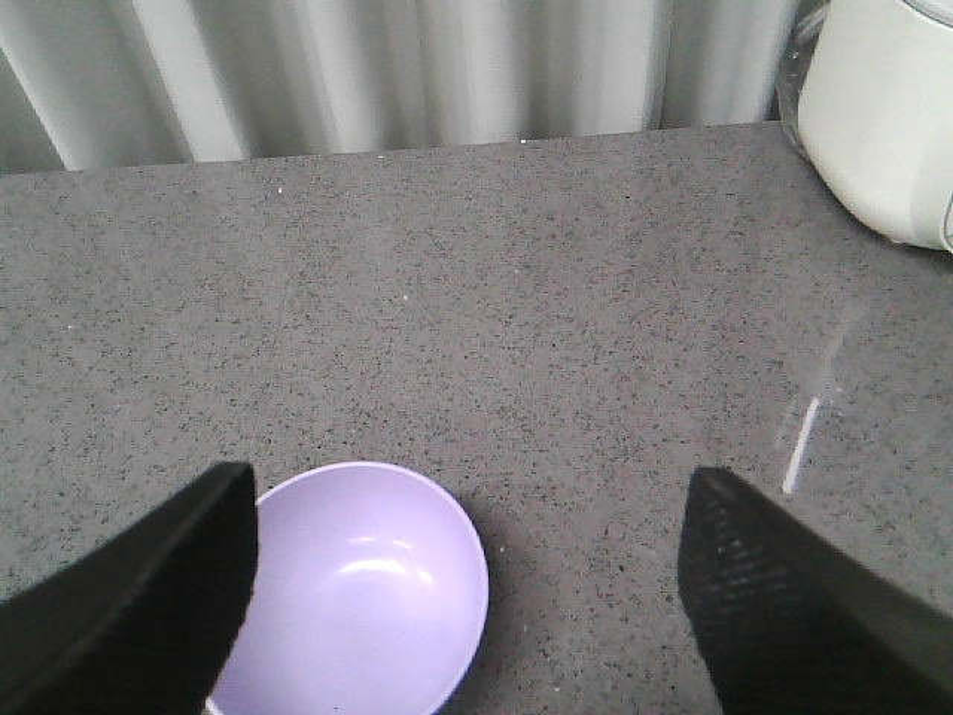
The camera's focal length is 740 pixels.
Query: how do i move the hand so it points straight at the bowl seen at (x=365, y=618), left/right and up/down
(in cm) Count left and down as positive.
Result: [+5.4, +19.7]
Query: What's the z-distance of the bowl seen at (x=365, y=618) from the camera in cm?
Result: 37.4
